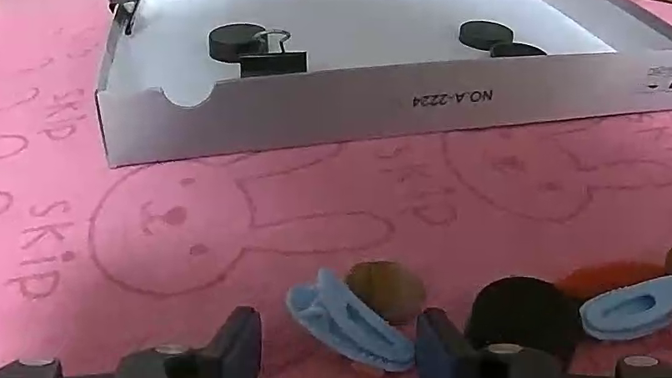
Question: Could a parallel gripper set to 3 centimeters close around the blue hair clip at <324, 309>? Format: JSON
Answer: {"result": true}

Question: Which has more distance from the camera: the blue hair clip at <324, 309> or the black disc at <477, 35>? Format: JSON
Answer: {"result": "black disc"}

